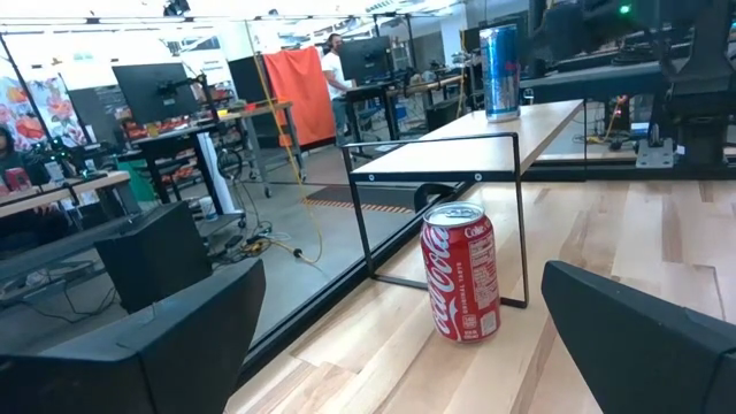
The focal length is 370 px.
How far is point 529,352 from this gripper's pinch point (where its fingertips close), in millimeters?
270

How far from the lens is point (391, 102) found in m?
4.75

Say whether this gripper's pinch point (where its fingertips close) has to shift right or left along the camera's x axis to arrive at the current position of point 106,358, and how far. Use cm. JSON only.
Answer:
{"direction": "left", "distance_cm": 4.8}

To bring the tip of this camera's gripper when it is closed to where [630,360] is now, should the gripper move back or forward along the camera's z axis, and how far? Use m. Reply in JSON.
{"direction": "back", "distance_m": 0.034}

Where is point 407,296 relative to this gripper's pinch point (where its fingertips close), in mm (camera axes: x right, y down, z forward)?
(33, 82, 335)

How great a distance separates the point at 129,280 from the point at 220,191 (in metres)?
1.68

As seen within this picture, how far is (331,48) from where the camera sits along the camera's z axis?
465.4 cm

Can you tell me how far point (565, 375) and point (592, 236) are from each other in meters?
0.25

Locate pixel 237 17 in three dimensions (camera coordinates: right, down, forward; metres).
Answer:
(-1.636, -2.361, 4.513)

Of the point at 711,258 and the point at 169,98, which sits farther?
the point at 169,98

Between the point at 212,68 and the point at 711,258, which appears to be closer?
the point at 711,258

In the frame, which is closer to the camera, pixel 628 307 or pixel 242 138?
pixel 628 307

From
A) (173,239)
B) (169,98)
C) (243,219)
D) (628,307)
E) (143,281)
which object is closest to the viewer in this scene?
(628,307)

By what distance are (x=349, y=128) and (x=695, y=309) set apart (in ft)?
16.71

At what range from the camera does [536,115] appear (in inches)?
21.98

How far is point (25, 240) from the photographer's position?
2.41 metres

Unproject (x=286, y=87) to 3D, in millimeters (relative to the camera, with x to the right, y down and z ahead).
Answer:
(-1104, -1608, 4855)

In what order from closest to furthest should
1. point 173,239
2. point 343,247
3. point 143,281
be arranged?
point 143,281 < point 173,239 < point 343,247

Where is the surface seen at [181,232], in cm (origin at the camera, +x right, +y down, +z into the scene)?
(-123.8, 14.2, 241.1)

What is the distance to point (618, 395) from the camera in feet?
0.26

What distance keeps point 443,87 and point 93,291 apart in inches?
145.02

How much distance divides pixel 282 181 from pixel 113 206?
98.96 inches

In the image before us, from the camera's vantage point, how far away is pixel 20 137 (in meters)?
3.19

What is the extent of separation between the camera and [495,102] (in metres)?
0.58

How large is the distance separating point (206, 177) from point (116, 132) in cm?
97.2

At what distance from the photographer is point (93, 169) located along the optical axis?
2689mm

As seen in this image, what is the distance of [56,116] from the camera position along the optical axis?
138.74 inches
